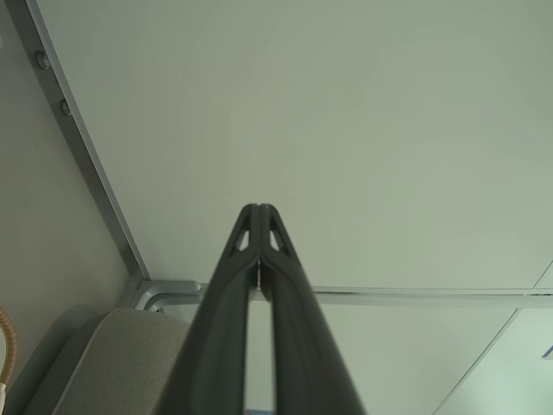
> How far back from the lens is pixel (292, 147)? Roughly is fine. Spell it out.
five hundred ninety-nine millimetres
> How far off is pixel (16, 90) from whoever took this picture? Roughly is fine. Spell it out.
four hundred eighty-seven millimetres
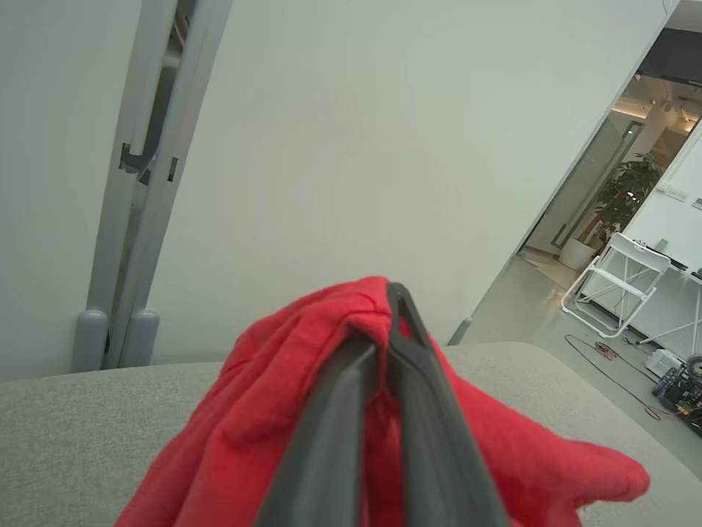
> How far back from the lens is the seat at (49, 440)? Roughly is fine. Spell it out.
two hundred sixty-two millimetres
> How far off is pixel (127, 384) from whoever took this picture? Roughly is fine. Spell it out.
three hundred twenty-nine millimetres
